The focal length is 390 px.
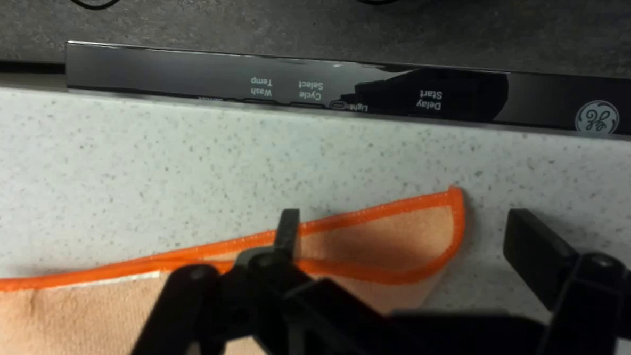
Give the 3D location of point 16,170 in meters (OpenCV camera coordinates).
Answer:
(-0.154, -0.003, 0.206)

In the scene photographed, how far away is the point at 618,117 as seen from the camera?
0.200 meters

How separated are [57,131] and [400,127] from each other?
0.166m

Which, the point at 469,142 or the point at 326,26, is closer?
the point at 469,142

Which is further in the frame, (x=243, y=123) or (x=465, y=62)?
(x=465, y=62)

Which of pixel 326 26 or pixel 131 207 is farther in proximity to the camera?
pixel 326 26

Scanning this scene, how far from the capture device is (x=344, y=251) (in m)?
0.177

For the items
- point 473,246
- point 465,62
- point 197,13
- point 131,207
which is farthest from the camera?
point 197,13

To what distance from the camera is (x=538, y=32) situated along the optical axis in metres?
0.906

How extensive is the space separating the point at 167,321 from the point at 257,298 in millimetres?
27

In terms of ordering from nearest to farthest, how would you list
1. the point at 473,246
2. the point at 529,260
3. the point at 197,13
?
the point at 529,260 → the point at 473,246 → the point at 197,13

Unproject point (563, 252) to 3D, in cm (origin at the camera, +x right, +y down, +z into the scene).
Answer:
(7.9, 2.4, 12.3)

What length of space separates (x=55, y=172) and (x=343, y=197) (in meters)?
0.147

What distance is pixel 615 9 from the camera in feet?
2.834

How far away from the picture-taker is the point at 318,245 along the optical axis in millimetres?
178

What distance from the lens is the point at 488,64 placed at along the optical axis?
0.944m

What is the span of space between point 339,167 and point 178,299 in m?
0.092

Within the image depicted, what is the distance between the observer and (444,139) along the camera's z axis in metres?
0.160

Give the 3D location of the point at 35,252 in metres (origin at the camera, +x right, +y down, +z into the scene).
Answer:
(-0.151, 0.041, 0.216)

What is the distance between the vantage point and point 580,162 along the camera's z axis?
0.497ft

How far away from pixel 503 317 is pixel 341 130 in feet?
0.320

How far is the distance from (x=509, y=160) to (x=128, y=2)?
3.981 feet

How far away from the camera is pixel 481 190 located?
0.162 metres
